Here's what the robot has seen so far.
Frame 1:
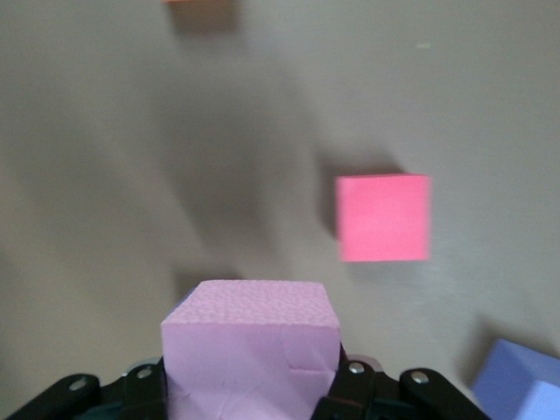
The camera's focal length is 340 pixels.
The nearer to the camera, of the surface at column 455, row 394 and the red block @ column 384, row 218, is the surface at column 455, row 394.
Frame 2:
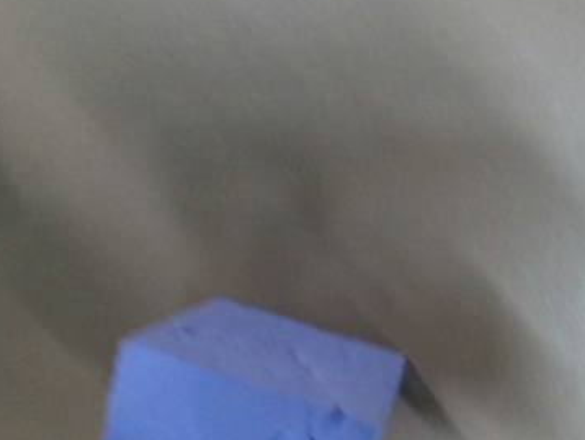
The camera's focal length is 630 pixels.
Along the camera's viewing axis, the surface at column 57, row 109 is 21.2 centimetres out.
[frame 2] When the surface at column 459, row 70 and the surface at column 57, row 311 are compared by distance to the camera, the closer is the surface at column 459, row 70.
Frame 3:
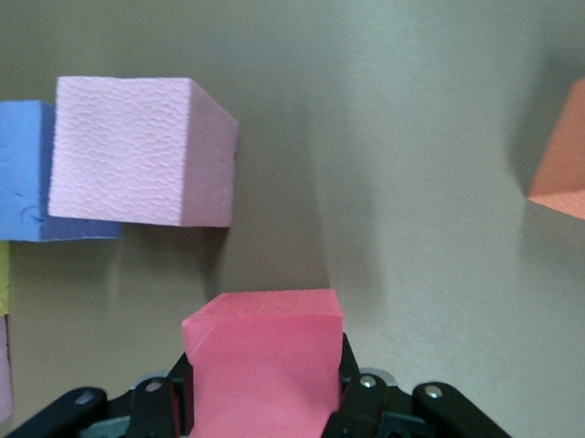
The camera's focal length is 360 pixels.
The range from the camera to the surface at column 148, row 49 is 20.7 centimetres.
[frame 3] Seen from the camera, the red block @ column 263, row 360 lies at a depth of 12.3 centimetres.
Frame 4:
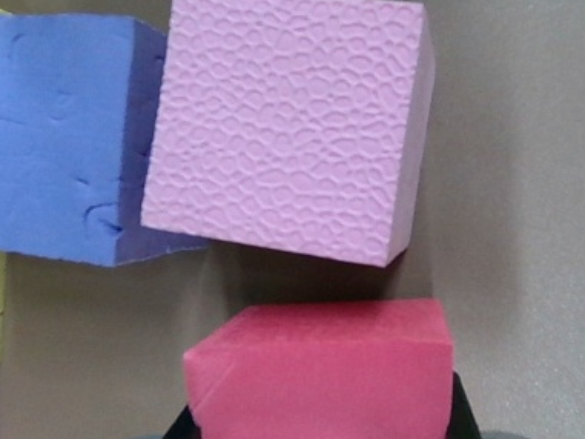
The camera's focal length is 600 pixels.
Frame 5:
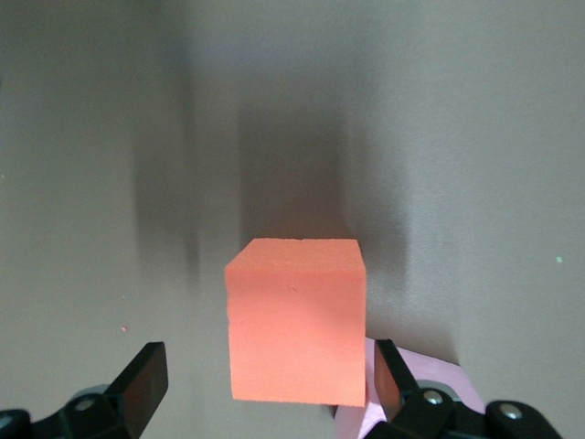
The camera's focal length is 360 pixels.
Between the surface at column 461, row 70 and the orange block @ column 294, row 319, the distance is 15.0 centimetres.
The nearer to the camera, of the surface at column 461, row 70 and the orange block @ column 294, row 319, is the orange block @ column 294, row 319.
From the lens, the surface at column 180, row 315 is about 21.5 centimetres away.
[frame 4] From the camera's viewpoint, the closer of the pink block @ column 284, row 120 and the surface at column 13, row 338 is the pink block @ column 284, row 120.
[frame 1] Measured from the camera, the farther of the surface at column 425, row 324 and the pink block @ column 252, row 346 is the surface at column 425, row 324.
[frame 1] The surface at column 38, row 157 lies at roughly 32.4 centimetres from the camera.
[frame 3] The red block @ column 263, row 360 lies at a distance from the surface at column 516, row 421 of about 14.6 centimetres.
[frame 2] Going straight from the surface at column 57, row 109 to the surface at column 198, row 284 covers 7.4 centimetres.
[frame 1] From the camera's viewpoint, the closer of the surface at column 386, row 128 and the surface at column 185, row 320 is the surface at column 185, row 320.
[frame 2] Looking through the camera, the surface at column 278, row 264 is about 19.5 centimetres away.
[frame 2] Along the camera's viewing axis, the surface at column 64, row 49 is 21.0 centimetres out.
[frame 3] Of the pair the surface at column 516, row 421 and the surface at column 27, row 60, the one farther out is the surface at column 27, row 60.
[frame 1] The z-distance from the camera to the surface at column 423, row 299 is 29.9 centimetres.
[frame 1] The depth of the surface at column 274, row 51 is 28.3 centimetres.
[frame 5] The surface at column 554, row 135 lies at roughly 17.9 centimetres from the camera.
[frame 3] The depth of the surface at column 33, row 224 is 15.2 centimetres.
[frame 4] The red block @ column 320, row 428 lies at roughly 12.6 centimetres from the camera.
